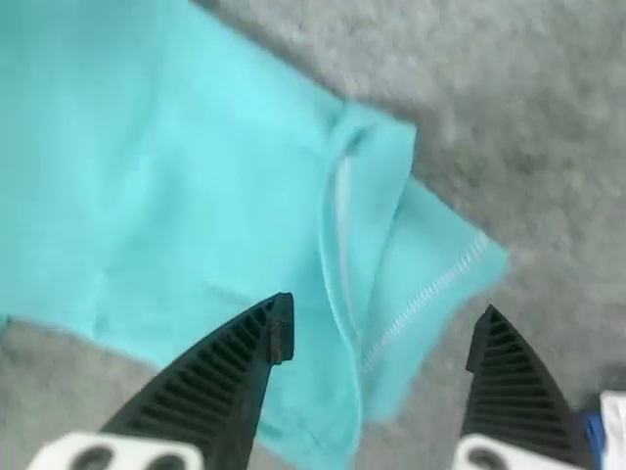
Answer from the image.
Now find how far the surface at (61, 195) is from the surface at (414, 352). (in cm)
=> 17.2 cm
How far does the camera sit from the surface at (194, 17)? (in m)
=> 0.171 m
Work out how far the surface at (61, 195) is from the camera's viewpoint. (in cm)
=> 18.8 cm
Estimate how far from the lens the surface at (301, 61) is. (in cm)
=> 17.6 cm
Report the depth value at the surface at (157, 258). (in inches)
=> 7.8 in
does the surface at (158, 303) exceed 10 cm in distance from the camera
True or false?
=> true
